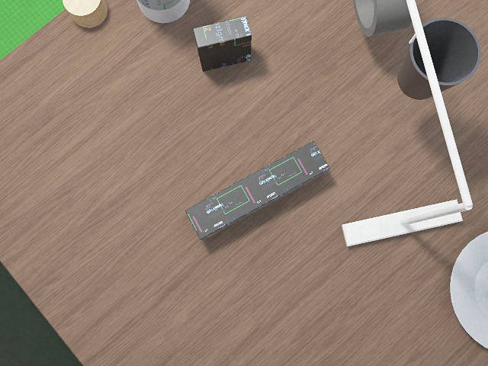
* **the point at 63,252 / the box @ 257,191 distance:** 28 cm
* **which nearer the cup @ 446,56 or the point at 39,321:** The cup @ 446,56
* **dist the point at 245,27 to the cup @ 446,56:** 25 cm
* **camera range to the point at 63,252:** 73 cm
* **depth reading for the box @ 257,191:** 70 cm
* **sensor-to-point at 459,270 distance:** 71 cm
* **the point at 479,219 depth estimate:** 74 cm
